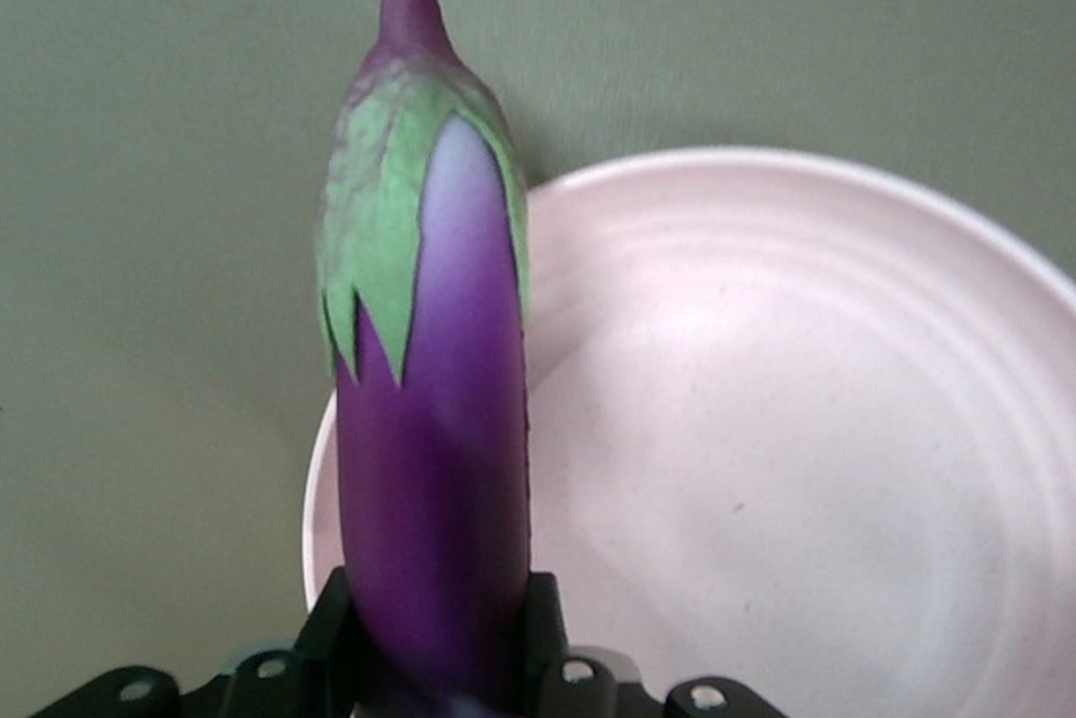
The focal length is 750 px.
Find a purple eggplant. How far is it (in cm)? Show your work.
Pixel: (420, 241)
Edge pixels: (336, 372), (525, 370)
Size in pixels = √((525 - 336)² + (372 - 370)²) = 189 px
True size ≈ 3.4 cm
Depth = focal length · true size / size in pixels = 750 · 3.4 / 189 = 13.5 cm
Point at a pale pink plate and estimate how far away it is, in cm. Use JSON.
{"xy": [815, 389], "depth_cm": 18.0}
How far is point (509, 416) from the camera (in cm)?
13.4
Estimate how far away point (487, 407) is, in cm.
13.1
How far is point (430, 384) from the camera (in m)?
0.13
